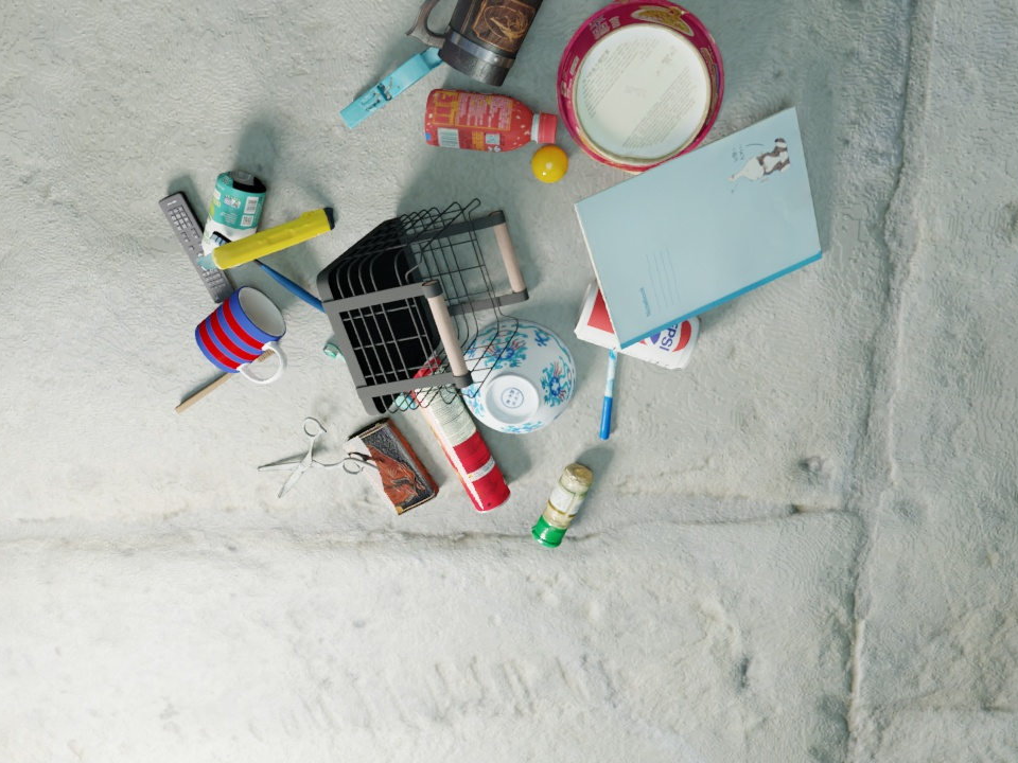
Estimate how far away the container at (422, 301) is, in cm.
103.5
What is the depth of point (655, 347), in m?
1.07
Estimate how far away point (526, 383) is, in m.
1.11
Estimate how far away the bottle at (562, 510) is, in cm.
123.1
